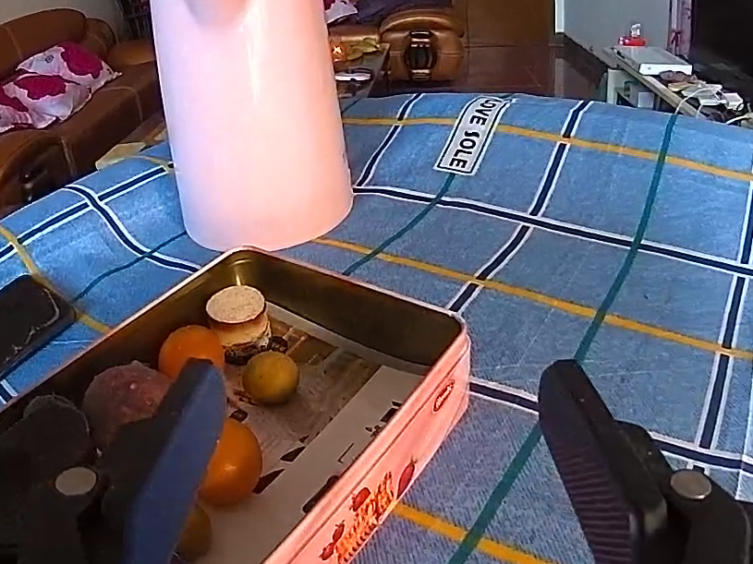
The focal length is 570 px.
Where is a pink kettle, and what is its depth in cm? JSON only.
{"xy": [251, 106], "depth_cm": 36.1}
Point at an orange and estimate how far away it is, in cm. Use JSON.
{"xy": [236, 464], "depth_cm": 20.8}
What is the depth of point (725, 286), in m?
0.309
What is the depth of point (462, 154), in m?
0.454
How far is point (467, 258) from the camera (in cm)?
36.9
